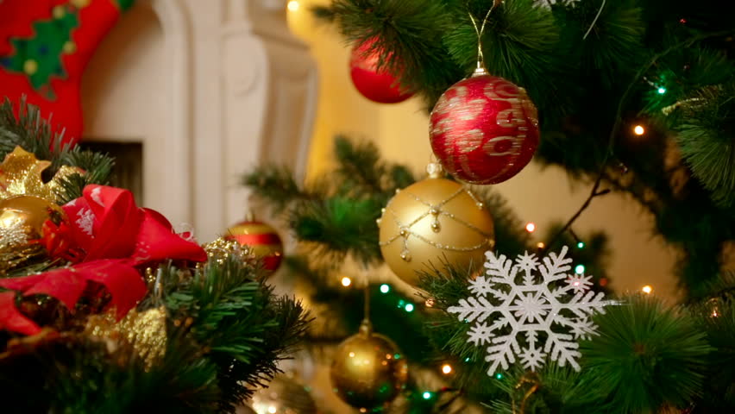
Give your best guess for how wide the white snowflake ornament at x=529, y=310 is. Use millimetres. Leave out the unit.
92
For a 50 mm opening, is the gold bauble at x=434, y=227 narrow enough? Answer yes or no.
no
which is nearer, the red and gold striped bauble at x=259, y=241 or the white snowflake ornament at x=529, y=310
white snowflake ornament
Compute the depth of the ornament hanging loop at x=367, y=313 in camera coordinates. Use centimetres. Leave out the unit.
104.0
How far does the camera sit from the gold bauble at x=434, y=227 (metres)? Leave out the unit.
0.830
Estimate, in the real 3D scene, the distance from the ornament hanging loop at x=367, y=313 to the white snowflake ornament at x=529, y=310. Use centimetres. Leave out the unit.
39.5
